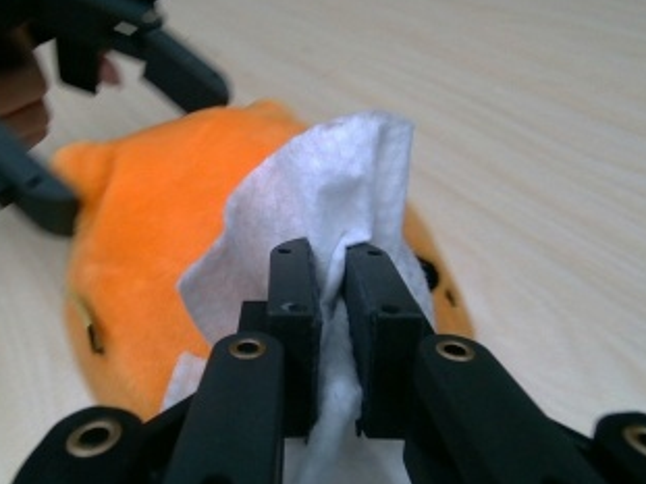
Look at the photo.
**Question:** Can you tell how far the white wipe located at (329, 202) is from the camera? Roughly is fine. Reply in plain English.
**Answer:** From where the picture was taken, the white wipe located at (329, 202) is about 10 cm away.

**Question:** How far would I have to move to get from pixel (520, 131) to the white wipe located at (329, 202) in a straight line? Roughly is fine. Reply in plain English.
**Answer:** The direct distance between pixel (520, 131) and the white wipe located at (329, 202) works out to 23 cm.

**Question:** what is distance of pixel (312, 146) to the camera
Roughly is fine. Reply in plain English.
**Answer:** The photo places pixel (312, 146) at a depth of 11 cm.

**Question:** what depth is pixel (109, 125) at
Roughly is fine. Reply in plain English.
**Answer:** From where the picture was taken, pixel (109, 125) is about 33 cm away.

